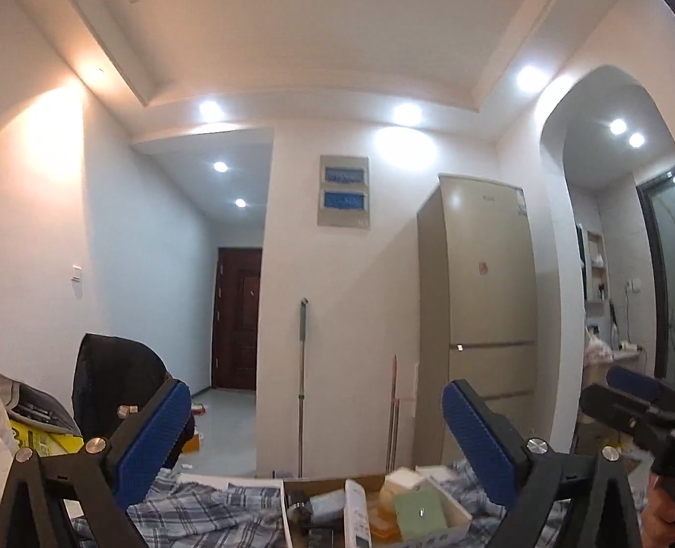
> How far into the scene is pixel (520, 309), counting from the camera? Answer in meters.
1.29 m.
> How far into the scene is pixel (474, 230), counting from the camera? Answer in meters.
1.35 m.
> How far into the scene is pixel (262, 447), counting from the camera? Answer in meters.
1.55 m.
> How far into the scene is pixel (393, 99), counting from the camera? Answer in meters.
1.77 m.
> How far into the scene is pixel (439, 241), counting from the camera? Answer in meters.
1.45 m.
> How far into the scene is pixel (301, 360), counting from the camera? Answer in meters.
1.67 m.
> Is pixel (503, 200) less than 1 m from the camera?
Nope.
